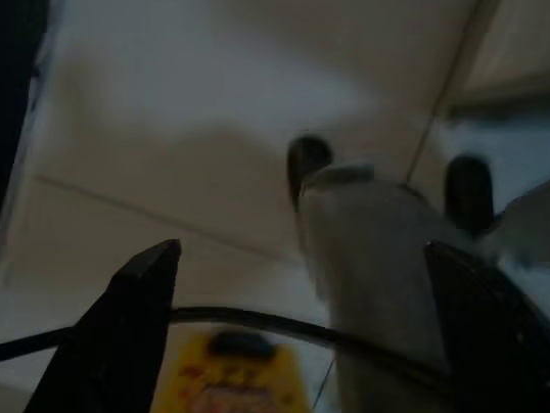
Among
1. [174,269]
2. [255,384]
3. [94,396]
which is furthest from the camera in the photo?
[255,384]

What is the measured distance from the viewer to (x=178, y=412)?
1.435ft

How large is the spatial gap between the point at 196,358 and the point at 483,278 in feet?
1.728

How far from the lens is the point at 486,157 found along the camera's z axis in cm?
59.9

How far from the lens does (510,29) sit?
56.1 centimetres

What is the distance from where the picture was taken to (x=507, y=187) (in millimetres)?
610

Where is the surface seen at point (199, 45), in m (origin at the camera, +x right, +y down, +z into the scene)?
(-0.103, -0.220, 0.559)

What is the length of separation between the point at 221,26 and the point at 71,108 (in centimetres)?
23.6

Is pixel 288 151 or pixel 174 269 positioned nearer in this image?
pixel 174 269

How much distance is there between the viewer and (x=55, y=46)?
1.789ft

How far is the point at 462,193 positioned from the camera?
0.560 metres

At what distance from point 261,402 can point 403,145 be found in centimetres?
40.0

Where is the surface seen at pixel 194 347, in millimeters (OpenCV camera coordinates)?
(-115, 202, 583)

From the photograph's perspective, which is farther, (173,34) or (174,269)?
(173,34)

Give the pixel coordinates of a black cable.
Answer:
[257, 325]

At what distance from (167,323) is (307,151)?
47.7 cm

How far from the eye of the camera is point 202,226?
23.80 inches

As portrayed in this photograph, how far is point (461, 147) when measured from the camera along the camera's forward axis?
1.960 ft
